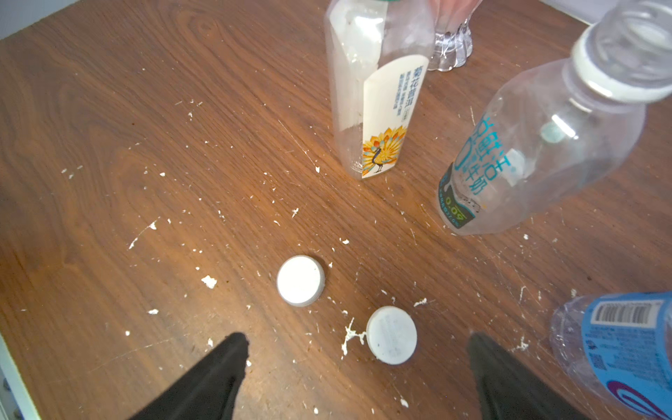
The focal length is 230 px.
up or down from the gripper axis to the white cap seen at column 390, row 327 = Down.
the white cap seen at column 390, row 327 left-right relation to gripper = Right.
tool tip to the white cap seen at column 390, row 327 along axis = 7.2 cm.
